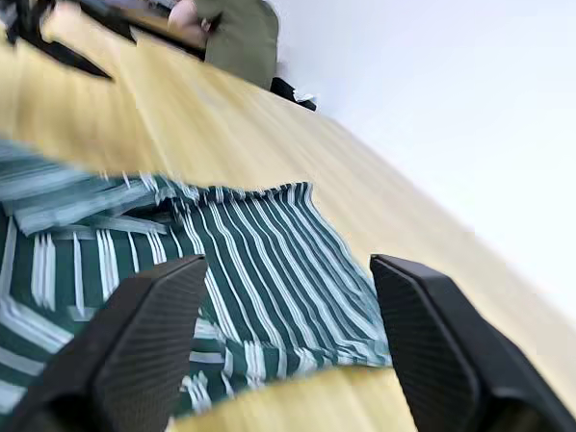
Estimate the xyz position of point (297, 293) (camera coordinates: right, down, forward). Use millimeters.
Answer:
(9, 75, 274)

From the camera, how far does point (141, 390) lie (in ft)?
0.202

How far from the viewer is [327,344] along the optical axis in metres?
0.243

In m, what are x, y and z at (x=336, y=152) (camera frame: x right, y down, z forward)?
(0.126, -0.163, 0.765)

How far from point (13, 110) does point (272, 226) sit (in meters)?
0.294

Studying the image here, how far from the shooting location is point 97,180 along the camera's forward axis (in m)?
0.243

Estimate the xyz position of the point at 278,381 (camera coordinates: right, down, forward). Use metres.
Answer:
(-0.006, 0.118, 0.201)

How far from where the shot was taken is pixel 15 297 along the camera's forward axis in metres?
0.164

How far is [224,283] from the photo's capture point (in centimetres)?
24.4

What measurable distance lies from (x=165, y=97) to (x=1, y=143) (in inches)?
12.94

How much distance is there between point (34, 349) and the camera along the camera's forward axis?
149 mm

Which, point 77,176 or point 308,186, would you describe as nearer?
point 77,176

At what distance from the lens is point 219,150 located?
0.449 metres

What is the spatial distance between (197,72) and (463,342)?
81.6 centimetres

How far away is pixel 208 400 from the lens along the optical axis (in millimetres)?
172

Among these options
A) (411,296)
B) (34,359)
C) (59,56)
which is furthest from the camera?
(59,56)

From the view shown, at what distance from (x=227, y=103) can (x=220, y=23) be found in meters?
0.642

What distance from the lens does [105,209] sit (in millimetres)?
231

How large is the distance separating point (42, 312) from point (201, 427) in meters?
0.112

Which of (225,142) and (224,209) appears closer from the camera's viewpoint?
(224,209)

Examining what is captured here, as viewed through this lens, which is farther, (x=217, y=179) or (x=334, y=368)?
(x=217, y=179)

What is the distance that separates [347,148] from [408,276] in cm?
83.5

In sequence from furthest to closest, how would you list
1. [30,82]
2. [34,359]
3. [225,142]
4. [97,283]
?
[225,142], [30,82], [97,283], [34,359]
